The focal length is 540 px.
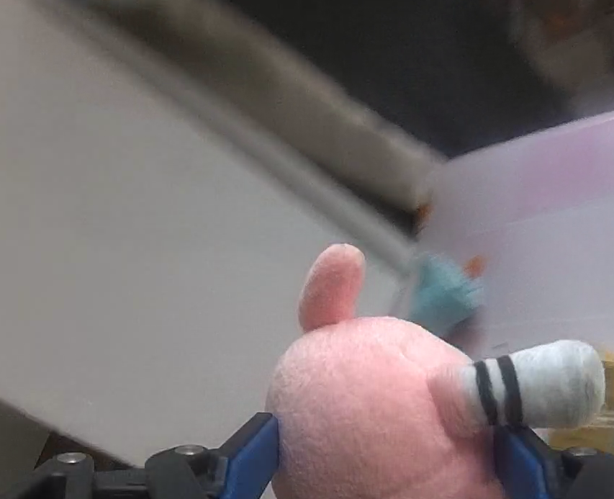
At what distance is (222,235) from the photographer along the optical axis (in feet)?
1.575

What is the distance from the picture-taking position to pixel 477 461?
0.107 meters

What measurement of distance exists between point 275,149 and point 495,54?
460 millimetres

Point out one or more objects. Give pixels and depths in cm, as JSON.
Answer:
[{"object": "toy", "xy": [376, 451], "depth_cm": 10.9}]

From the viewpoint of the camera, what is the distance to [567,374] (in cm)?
9.6

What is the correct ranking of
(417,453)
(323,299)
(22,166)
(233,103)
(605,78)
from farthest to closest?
(605,78)
(233,103)
(22,166)
(323,299)
(417,453)

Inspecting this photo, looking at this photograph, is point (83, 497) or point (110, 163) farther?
point (110, 163)

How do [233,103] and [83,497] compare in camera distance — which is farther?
[233,103]

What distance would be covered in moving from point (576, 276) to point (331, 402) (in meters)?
0.340

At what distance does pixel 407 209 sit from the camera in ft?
2.007

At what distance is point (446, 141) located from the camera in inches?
27.87

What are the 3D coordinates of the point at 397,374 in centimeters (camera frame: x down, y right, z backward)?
(2.8, 2.0, -11.7)

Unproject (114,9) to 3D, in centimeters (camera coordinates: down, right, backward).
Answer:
(-23.5, -19.2, -46.2)

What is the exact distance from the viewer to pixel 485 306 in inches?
17.84

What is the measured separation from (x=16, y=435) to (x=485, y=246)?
31.01 inches

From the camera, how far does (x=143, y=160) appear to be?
454 mm

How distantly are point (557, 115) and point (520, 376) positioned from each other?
2.942 feet

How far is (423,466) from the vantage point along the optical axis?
0.106 metres
